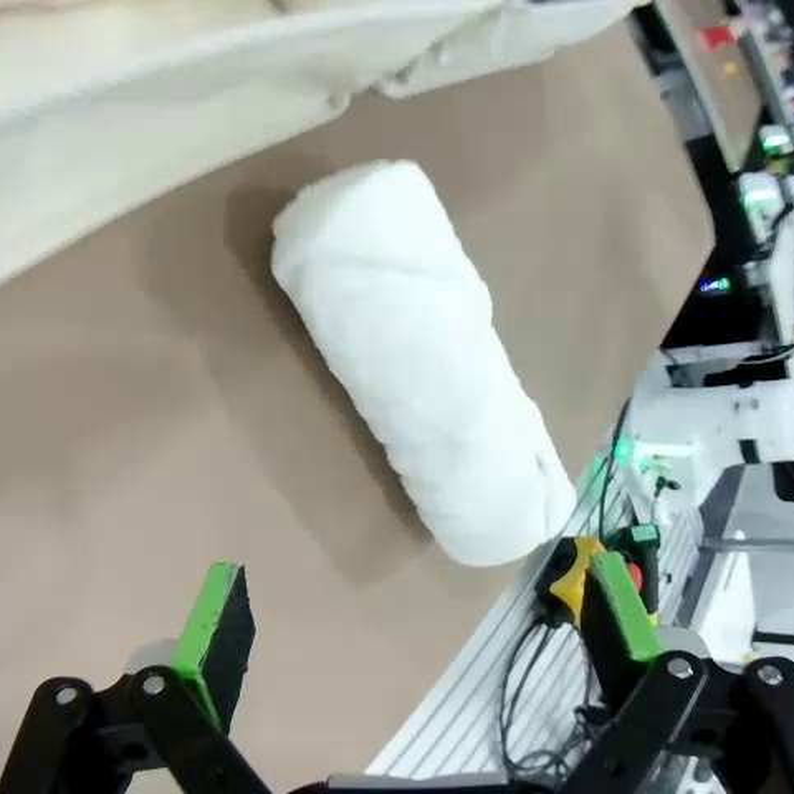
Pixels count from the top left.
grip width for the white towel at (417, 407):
7.6 cm
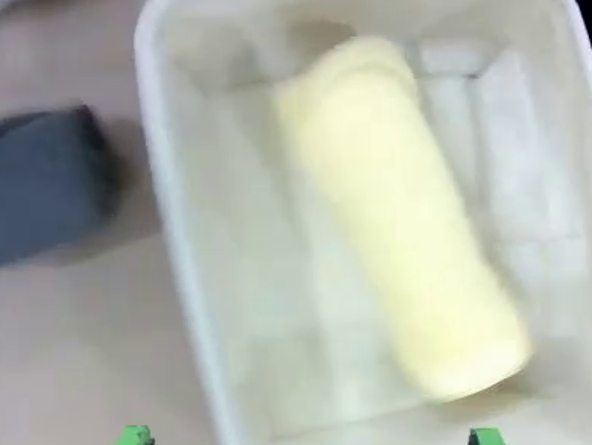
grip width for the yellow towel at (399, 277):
7.0 cm
